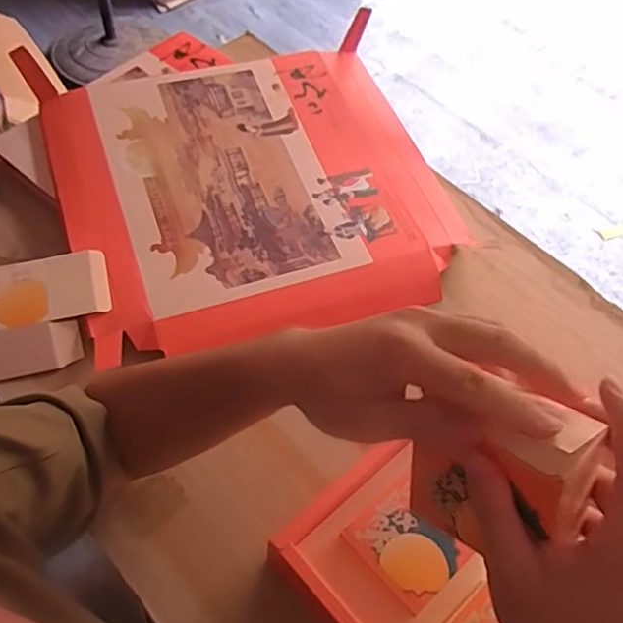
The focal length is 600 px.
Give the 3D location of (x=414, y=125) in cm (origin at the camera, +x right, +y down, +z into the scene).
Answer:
(37.0, -67.3, 223.2)

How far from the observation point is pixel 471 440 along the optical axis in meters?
0.315

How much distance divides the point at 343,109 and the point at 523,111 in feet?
5.730

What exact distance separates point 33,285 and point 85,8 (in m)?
1.910

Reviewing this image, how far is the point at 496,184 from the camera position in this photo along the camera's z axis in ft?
6.937

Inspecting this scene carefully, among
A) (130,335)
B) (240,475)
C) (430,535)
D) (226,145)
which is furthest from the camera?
(226,145)

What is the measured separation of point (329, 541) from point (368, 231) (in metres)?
0.373

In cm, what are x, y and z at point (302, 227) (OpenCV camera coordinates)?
(-1.2, -10.1, 73.5)

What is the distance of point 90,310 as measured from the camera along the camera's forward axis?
2.044 ft

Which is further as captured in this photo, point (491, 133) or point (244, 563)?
point (491, 133)

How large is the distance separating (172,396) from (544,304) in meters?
0.504

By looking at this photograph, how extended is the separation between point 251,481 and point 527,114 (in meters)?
2.198

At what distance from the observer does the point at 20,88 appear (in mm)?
1511

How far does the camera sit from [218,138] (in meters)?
0.797

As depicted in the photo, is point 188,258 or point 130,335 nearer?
point 130,335

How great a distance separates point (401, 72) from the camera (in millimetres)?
2472

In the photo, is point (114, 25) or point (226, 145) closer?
point (226, 145)

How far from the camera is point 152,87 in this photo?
0.817 m

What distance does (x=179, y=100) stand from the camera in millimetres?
811

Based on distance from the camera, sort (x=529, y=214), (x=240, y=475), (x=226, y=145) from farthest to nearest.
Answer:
(x=529, y=214) → (x=226, y=145) → (x=240, y=475)

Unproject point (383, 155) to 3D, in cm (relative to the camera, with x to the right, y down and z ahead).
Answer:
(9.6, -20.8, 82.2)

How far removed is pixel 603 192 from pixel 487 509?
7.064 feet

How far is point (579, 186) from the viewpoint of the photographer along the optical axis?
7.132 ft
